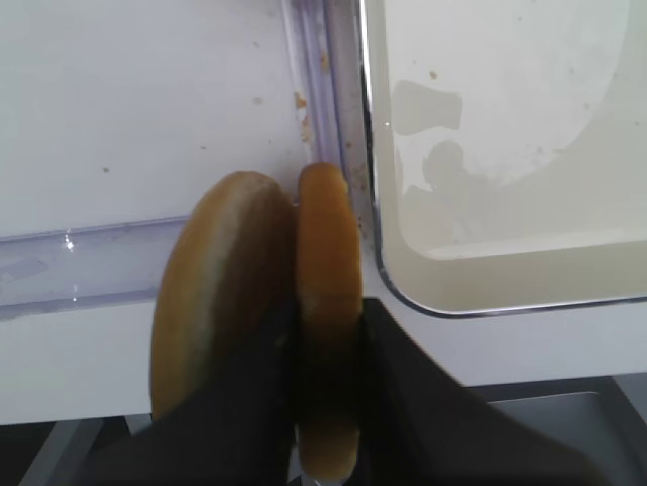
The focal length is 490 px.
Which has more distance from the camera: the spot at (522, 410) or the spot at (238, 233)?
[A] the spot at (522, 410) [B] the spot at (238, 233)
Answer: [A] the spot at (522, 410)
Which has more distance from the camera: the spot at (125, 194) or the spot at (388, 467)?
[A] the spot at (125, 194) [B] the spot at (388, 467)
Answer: [A] the spot at (125, 194)
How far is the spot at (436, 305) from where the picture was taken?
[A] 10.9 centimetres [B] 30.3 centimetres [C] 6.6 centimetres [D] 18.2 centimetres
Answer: [D] 18.2 centimetres
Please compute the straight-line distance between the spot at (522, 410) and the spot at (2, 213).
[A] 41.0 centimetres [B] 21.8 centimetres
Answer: [A] 41.0 centimetres
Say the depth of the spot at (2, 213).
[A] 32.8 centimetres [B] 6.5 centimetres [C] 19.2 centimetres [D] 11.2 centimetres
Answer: [C] 19.2 centimetres
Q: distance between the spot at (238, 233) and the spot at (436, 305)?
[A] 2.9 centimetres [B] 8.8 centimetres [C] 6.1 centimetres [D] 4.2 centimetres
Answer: [B] 8.8 centimetres
